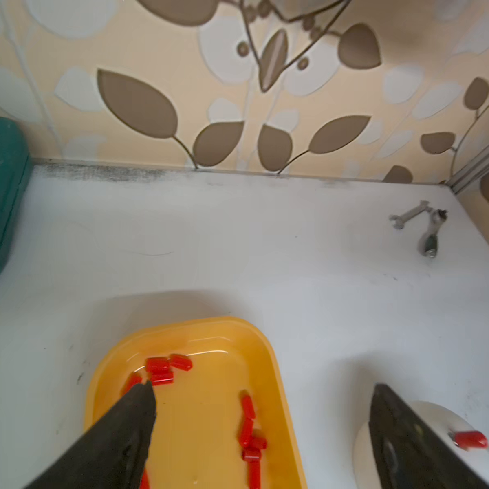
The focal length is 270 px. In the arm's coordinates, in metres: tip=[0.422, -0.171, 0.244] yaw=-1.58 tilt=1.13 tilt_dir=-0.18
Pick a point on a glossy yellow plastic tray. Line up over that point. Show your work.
Glossy yellow plastic tray: at (195, 450)
Where the gripper would land: (182, 435)
Gap right in the picture ≈ 0.015 m
Gap up in the picture ≈ -0.012 m
Picture right, in the arm's axes = (cos(yaw), sin(yaw)) = (cos(-1.58), sin(-1.58)) = (-0.009, -1.000)
Picture up, in the arm's axes = (-sin(yaw), cos(yaw)) = (1.000, -0.009)
Move = gap right · picture right + gap up · picture up = 0.015 · (-0.009, -1.000) + (-0.012) · (1.000, -0.009) = (-0.012, -0.015) m
Goal = tip + move = (0.422, -0.171) + (-0.012, -0.015) = (0.410, -0.186) m
Distance to move = √((-0.012)² + (-0.015)²) = 0.019 m
Already lined up (within 0.02 m)? 0.019 < 0.02, so yes
